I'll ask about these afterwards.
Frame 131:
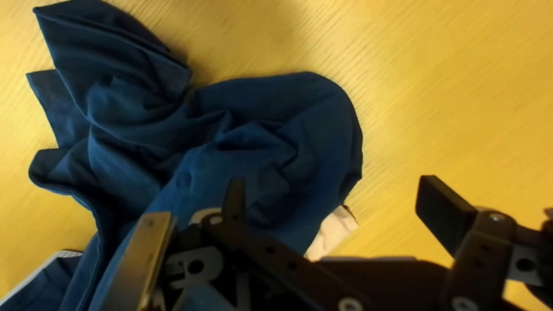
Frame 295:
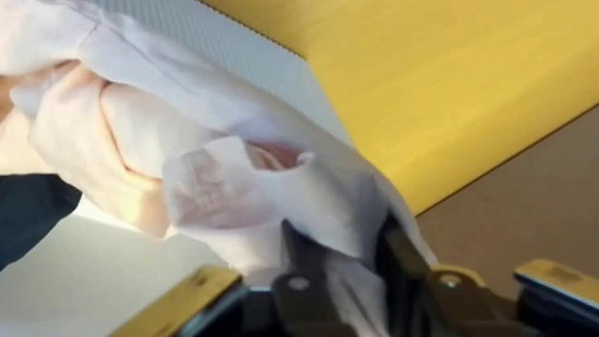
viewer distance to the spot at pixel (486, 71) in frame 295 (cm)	59
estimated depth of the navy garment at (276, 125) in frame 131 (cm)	30
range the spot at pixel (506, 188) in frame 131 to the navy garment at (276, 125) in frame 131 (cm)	27
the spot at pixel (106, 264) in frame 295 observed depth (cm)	56
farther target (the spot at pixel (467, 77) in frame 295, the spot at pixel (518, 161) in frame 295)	spot at pixel (518, 161) in frame 295
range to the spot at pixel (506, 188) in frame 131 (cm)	36
